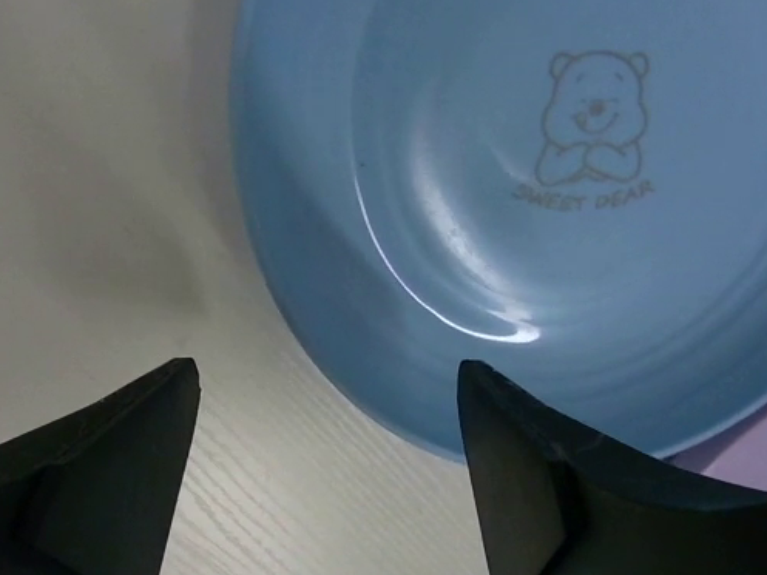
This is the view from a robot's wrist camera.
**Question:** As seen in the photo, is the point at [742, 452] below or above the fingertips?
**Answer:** Below

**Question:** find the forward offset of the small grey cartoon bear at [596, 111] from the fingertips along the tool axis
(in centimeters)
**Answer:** ~6.5 centimeters

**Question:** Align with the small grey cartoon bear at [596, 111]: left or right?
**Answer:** Right

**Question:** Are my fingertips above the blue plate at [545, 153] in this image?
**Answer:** No

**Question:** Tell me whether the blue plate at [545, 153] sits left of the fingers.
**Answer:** No

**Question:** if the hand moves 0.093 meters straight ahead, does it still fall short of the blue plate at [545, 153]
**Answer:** No

